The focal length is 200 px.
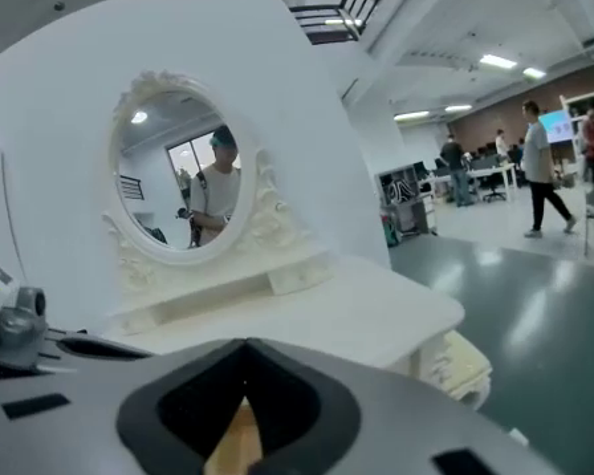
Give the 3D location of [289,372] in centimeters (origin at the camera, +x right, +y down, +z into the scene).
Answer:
(-0.1, 4.9, 6.5)

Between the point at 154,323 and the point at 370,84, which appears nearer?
the point at 154,323

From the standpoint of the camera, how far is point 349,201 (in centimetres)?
71.6

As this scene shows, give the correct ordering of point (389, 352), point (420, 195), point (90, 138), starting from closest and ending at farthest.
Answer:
1. point (389, 352)
2. point (90, 138)
3. point (420, 195)

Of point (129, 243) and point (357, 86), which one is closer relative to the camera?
point (129, 243)

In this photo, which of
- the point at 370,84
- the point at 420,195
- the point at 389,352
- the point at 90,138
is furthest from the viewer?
the point at 420,195

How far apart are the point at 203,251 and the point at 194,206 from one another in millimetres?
163

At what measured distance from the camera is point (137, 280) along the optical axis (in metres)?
0.543

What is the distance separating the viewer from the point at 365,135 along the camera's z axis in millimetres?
3753

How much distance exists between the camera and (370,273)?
20.59 inches

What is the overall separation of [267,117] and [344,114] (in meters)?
0.296

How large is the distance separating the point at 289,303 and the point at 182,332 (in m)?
0.298

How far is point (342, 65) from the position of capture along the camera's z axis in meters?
2.390

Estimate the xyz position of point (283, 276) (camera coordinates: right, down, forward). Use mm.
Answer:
(-35, 105, 530)

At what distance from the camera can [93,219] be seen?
49.2 cm

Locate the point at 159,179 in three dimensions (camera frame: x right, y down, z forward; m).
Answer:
(-0.467, -0.207, 0.570)

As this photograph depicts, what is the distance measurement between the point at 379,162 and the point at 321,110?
144.01 inches

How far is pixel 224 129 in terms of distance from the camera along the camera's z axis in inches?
22.96

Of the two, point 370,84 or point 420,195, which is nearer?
point 370,84

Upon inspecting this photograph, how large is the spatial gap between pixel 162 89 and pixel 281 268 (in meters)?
0.731

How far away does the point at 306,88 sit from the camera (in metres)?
0.647

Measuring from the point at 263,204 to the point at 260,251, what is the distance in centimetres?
14.8

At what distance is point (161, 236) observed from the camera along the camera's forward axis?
1.924 ft
